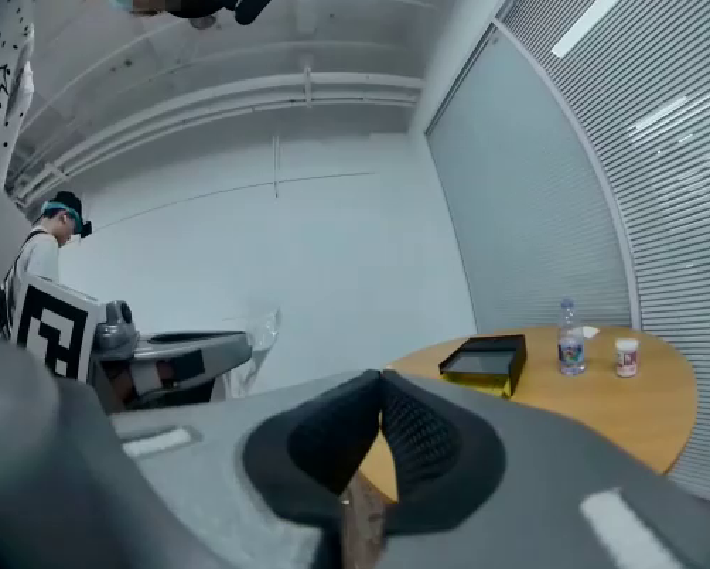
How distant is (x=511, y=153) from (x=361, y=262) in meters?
1.279

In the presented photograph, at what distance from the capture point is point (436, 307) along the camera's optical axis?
66.98 inches

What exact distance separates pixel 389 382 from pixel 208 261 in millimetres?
1950

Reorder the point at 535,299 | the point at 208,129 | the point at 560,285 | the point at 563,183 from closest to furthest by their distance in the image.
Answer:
the point at 563,183 → the point at 560,285 → the point at 535,299 → the point at 208,129

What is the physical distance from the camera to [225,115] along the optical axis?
1.392m

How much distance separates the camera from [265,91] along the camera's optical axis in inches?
51.27

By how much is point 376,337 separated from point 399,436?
159.3cm

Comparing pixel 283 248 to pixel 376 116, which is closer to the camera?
pixel 283 248

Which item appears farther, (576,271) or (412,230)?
(412,230)

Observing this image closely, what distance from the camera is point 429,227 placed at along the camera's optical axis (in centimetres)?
178.5

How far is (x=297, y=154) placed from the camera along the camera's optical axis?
1772mm

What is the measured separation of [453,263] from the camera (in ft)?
5.261

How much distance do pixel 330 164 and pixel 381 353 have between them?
5.550 feet

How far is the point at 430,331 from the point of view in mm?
1674

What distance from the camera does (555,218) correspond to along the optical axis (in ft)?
2.304

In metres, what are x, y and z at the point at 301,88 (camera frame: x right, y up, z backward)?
(-0.497, 1.603, -1.352)

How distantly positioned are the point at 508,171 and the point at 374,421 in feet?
4.402

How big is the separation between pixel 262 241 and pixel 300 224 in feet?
1.108

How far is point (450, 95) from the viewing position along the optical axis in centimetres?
113.3

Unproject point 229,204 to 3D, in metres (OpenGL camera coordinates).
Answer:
(-1.102, 0.665, -1.669)

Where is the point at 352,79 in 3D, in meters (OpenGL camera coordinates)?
(-0.070, 1.655, -1.300)

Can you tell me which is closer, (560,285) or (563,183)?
(563,183)

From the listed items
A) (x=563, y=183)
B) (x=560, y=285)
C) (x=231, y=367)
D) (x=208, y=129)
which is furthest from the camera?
(x=208, y=129)
